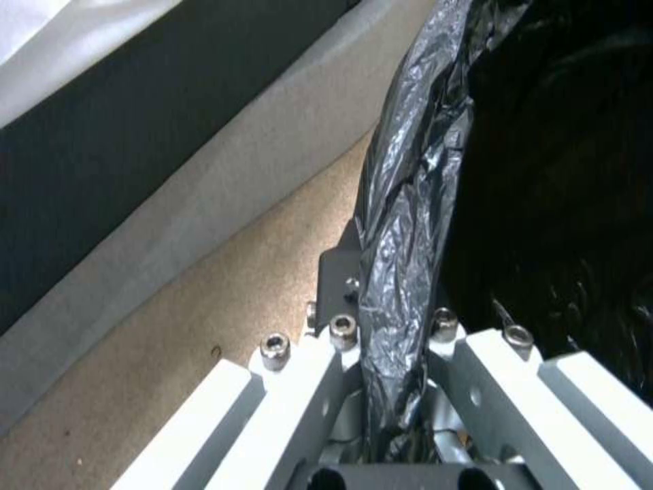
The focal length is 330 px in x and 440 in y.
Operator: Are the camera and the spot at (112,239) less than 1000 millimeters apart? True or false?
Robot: true
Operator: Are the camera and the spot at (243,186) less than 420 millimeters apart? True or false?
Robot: false
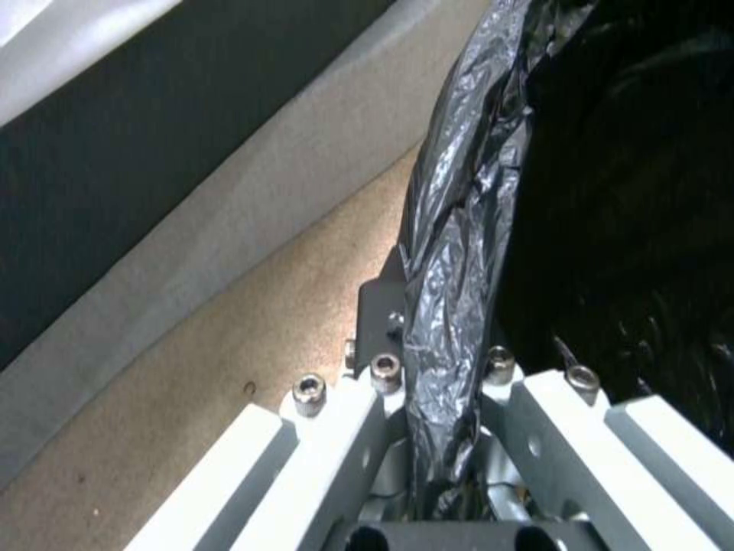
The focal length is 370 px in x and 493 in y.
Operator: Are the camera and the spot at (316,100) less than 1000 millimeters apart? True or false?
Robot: true
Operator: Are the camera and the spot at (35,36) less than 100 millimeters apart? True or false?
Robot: false
